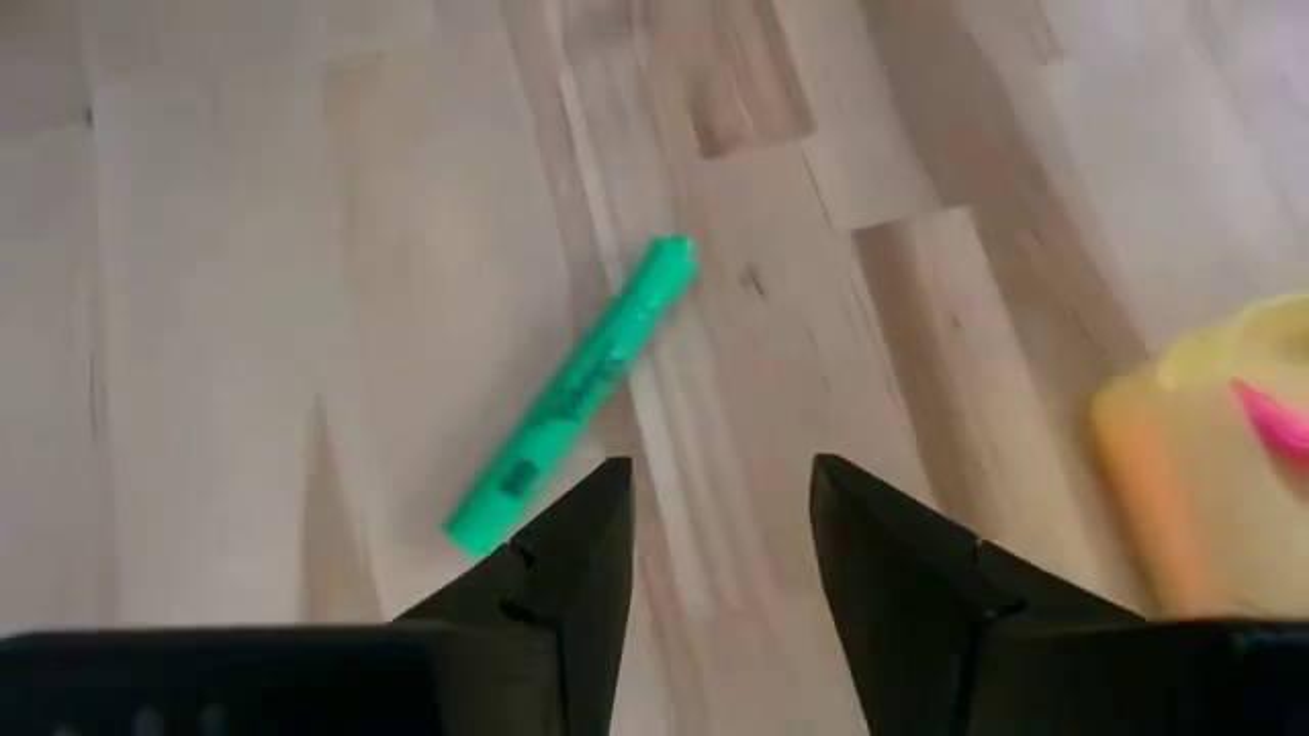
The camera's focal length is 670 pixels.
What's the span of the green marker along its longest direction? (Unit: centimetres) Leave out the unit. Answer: 11.7
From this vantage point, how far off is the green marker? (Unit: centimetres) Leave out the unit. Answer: 20.1
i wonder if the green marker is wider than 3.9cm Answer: No.
